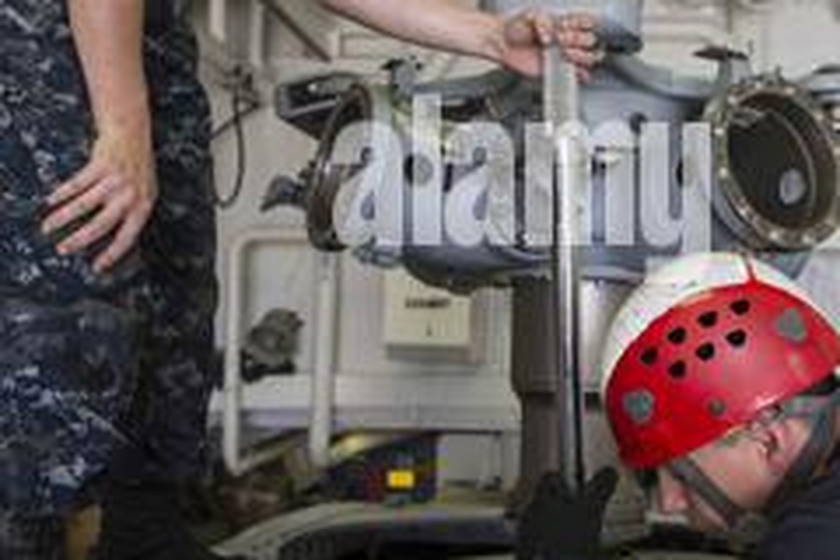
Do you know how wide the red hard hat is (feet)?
0.7 feet
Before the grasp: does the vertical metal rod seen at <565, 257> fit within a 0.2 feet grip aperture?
Yep
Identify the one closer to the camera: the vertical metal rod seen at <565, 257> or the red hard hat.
The red hard hat
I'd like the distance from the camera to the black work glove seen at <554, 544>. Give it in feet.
6.1 feet
